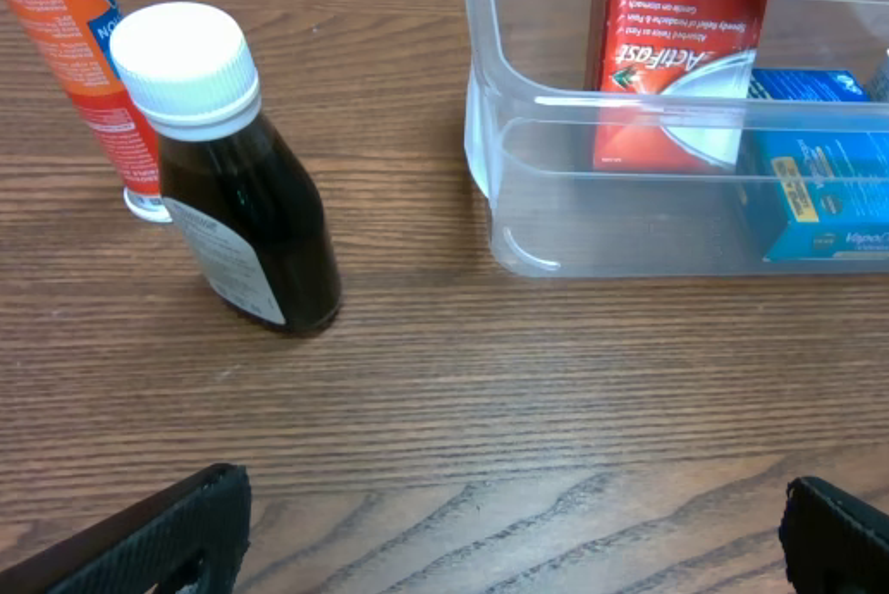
How far to go forward till I'm level with the red packet at x=678, y=42, in centimetres?
Answer:
Roughly 19.0 centimeters.
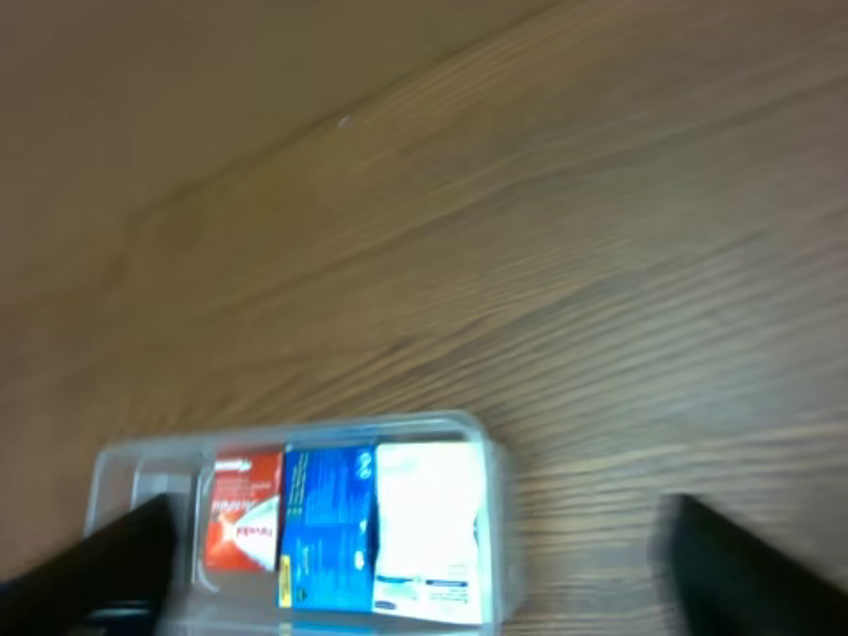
How far to go forward till I'm level with the blue box at x=327, y=545, in centimetres?
Answer:
Roughly 22.8 centimeters.
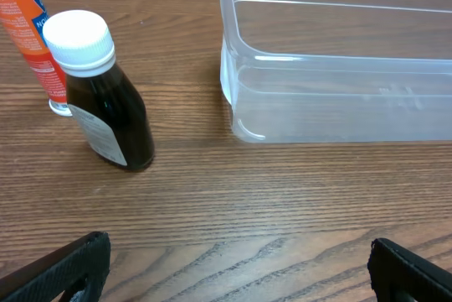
How far to go forward till I'm level with the white cap at x=76, y=34, in centimetres?
Answer:
Roughly 6.9 centimeters.
